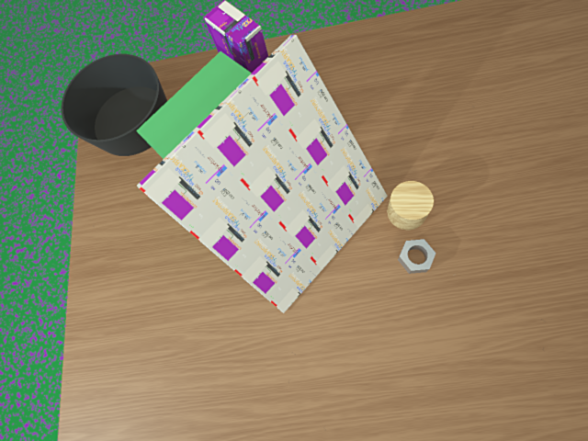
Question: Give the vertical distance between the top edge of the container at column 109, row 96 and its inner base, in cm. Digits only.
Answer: 5.1

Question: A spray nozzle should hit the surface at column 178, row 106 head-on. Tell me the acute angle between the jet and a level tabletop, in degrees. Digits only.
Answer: 90

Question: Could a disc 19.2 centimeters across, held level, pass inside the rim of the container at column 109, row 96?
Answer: Nope.

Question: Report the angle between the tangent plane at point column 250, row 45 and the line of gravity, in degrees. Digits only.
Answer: 0

